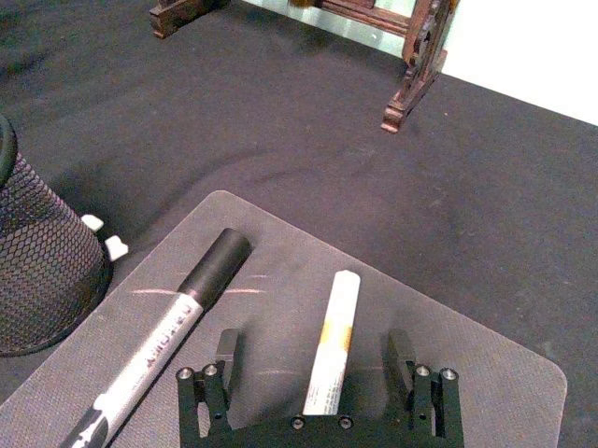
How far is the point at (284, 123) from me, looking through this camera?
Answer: Approximately 292 millimeters.
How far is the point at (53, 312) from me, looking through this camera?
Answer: Approximately 179 millimeters.
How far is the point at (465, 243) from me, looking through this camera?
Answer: Approximately 227 millimeters.
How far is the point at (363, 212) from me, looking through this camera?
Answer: Approximately 241 millimeters.
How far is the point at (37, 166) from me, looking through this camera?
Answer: Approximately 265 millimeters.
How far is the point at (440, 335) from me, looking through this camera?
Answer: Approximately 194 millimeters.
